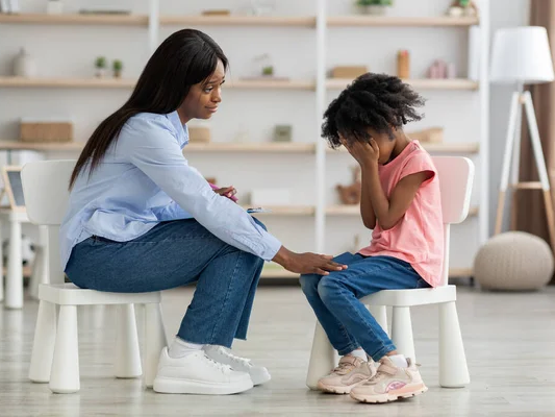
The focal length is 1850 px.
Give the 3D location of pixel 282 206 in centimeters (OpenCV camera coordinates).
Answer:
(3, -1, 1070)

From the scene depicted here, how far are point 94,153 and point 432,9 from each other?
652 cm

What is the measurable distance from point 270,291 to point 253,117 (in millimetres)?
1207

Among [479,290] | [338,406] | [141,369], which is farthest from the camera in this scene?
[479,290]

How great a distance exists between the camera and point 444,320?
489 centimetres

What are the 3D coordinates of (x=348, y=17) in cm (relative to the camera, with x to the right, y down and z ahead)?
(41, -110, 1067)

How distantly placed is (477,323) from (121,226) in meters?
3.18

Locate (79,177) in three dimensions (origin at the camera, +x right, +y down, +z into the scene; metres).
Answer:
(-0.51, -0.08, 4.77)

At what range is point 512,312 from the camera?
837cm

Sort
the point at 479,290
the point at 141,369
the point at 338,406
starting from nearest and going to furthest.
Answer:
the point at 338,406 < the point at 141,369 < the point at 479,290

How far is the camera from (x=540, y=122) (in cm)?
1104

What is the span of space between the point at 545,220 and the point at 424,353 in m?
5.13

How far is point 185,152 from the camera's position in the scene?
10.9 meters

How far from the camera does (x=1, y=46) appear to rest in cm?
1087

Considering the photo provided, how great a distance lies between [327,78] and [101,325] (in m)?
3.97

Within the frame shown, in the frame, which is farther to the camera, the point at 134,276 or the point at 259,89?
the point at 259,89

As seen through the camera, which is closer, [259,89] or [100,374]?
[100,374]

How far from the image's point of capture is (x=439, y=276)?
483 centimetres

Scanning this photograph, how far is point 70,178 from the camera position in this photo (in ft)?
16.5

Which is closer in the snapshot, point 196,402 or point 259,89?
point 196,402

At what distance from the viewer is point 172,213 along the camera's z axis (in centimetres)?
499

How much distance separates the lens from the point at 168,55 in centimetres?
472

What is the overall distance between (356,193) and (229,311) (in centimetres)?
633
